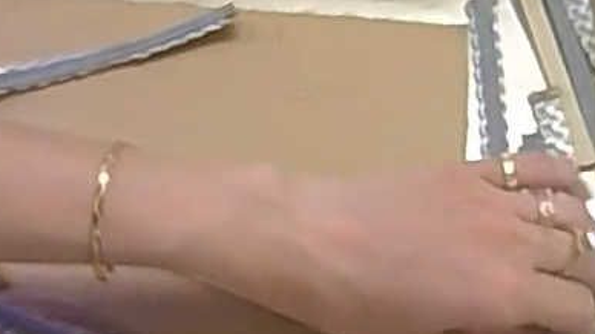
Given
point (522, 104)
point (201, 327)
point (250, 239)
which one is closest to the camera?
point (250, 239)

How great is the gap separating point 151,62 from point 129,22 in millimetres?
26

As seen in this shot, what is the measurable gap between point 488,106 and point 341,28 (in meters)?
0.08

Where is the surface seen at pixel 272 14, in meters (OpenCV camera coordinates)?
(-0.012, -0.074, 0.467)

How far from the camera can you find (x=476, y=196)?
1.168ft

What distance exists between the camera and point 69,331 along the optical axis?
15.27 inches

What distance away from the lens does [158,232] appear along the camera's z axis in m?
0.33

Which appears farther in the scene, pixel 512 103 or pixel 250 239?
pixel 512 103

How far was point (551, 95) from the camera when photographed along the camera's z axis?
1.464ft

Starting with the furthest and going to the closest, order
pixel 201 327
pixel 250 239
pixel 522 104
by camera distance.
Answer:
pixel 522 104 > pixel 201 327 > pixel 250 239

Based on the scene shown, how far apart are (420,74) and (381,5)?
4.4cm

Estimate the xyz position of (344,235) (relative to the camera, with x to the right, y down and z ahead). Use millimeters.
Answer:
(17, 25, 345)

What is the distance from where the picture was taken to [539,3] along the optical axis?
474mm

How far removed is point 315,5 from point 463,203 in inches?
6.28

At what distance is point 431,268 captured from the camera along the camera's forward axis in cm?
33.9

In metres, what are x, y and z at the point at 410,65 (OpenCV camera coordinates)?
(0.053, -0.048, 0.457)

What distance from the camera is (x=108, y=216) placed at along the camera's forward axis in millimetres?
328

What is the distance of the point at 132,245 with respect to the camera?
1.084 feet

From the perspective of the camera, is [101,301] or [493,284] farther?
[101,301]

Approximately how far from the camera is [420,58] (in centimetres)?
45.9

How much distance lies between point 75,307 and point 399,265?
142 mm

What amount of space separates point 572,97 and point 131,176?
0.22 m

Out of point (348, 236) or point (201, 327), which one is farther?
point (201, 327)
